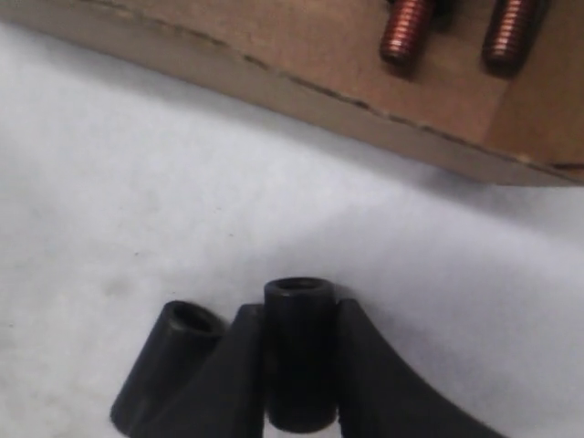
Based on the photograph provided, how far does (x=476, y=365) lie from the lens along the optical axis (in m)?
0.143

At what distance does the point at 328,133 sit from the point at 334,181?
0.015m

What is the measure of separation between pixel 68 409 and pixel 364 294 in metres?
0.109

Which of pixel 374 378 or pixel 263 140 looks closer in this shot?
pixel 374 378

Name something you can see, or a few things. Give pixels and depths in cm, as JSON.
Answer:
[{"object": "brown cardboard box", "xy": [228, 31], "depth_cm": 13.8}, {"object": "short black tubular sleeve", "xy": [299, 365], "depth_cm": 10.6}]

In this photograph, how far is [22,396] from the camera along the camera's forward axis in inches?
6.13

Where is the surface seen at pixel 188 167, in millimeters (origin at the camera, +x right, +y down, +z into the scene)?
(-35, -10, 146)

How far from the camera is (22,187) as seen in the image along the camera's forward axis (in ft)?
0.491

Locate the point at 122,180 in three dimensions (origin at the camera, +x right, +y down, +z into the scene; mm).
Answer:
(-57, -6, 147)

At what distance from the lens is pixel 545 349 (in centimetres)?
14.1

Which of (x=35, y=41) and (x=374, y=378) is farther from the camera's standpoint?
(x=35, y=41)

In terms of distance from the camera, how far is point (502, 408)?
0.144 metres

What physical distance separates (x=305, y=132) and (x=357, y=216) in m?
0.031

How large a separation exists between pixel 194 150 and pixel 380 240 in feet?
0.217

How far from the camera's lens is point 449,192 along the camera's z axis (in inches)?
5.52

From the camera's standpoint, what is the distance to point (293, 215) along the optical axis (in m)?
0.144

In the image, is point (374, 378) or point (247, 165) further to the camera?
point (247, 165)

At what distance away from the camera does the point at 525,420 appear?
0.470 ft
